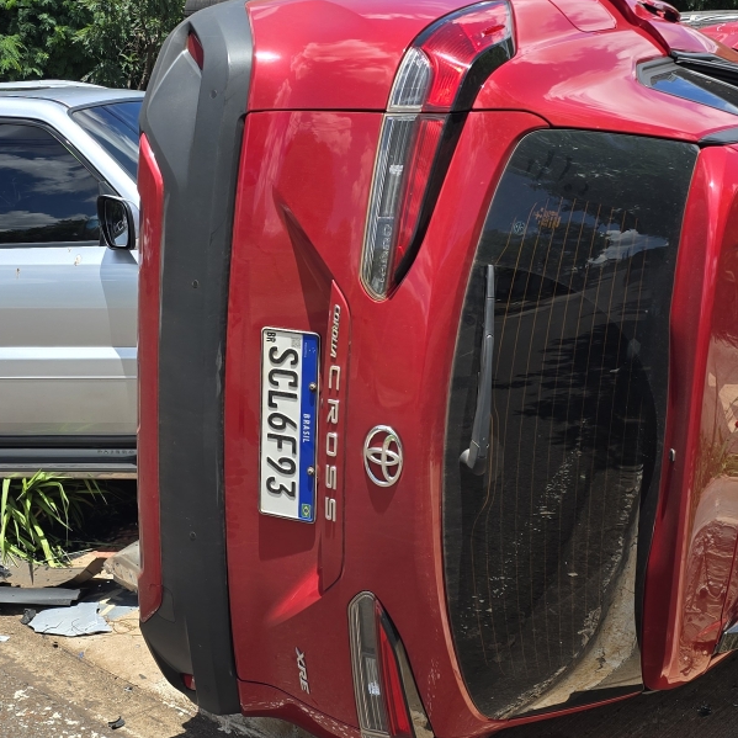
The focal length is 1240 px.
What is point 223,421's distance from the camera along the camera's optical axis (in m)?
3.25

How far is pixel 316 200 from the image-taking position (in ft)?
9.98

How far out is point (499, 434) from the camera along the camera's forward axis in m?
2.96

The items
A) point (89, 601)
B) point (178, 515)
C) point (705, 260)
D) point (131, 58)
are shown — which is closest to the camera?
point (705, 260)

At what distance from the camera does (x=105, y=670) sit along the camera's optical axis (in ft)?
14.9

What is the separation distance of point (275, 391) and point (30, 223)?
8.49 ft

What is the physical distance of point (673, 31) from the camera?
150 inches

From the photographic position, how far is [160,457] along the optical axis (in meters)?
3.41

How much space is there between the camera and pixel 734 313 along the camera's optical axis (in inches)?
116

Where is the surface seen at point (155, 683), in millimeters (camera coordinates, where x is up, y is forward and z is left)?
(-1123, 4430, 764)

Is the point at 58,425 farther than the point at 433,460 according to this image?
Yes

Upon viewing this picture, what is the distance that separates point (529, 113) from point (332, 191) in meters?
0.50

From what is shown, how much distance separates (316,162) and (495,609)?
3.87 feet

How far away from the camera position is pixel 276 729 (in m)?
4.12

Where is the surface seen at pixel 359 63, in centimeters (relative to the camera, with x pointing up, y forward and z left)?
(75, 303, 2)

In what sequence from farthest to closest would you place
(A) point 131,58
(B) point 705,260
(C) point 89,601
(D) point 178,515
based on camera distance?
(A) point 131,58 → (C) point 89,601 → (D) point 178,515 → (B) point 705,260

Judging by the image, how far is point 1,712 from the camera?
4.25 metres

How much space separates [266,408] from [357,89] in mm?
841

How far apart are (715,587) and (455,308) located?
39.3 inches

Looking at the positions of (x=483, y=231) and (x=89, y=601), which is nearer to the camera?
(x=483, y=231)

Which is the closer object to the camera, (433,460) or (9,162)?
(433,460)

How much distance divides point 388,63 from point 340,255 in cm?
48

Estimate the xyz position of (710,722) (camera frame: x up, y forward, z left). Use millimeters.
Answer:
(-1098, 4000, -1057)
